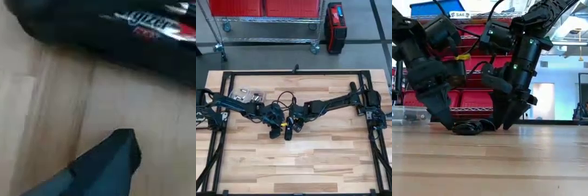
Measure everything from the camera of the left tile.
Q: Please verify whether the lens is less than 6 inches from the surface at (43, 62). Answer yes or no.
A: Yes
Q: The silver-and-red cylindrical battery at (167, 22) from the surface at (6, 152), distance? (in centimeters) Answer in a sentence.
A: Measured point to point, the silver-and-red cylindrical battery at (167, 22) and the surface at (6, 152) are 6.2 centimeters apart.
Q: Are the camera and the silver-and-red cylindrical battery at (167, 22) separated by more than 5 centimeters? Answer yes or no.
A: Yes
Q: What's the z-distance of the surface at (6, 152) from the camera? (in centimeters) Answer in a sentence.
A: The surface at (6, 152) sits 9.5 centimeters from the camera.
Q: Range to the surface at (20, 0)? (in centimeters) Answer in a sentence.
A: The range from the camera to the surface at (20, 0) is 8.8 centimeters.
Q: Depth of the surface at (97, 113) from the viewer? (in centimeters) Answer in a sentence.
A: The estimated depth of the surface at (97, 113) from the camera is 9.9 centimeters.
